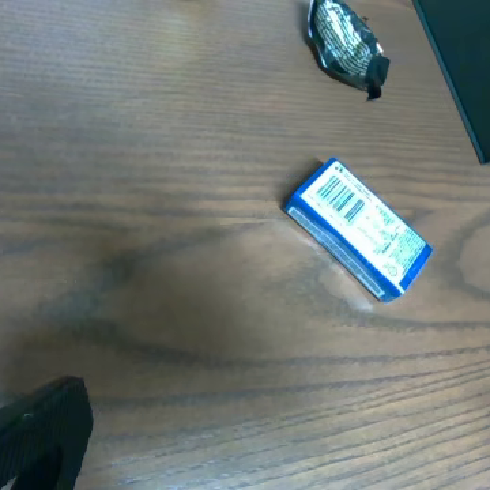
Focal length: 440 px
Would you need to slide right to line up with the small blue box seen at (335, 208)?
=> Yep
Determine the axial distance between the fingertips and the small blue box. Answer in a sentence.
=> The axial distance from the jaws to the small blue box is 14.4 cm.
